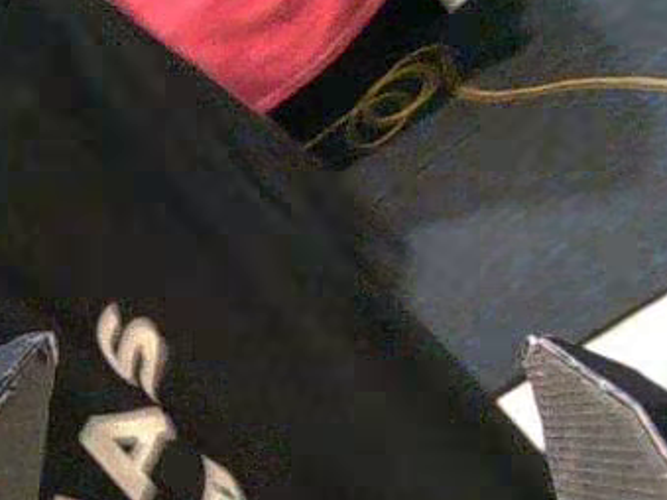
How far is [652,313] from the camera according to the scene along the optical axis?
945 mm

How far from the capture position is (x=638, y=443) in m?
0.09

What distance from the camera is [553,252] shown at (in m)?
1.05

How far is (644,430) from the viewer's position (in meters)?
0.09

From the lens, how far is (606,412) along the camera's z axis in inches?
3.82

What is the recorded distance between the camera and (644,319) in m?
0.94

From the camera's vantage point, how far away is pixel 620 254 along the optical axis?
3.280 ft

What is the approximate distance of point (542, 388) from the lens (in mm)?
115
